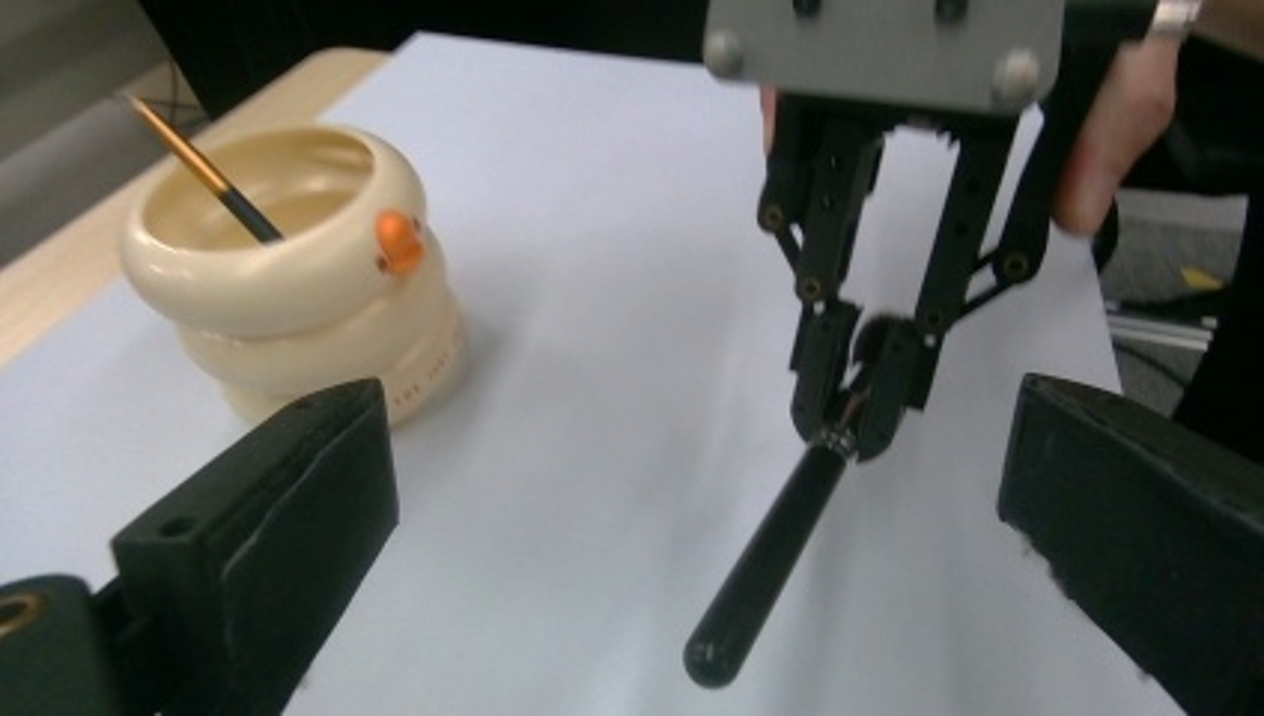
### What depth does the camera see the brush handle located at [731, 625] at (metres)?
Roughly 0.135m from the viewpoint.

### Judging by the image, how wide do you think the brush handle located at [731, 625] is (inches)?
0.4in or so.

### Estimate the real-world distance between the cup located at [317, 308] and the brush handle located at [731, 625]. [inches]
Around 6.5in.

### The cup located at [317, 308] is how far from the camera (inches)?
I'd say 8.5in.

